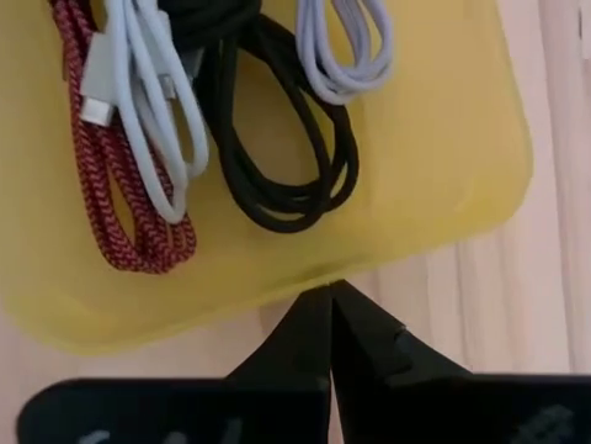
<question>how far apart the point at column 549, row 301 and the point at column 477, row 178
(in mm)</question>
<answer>They're about 71 mm apart.</answer>
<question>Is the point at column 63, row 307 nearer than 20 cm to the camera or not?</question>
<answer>Yes.</answer>
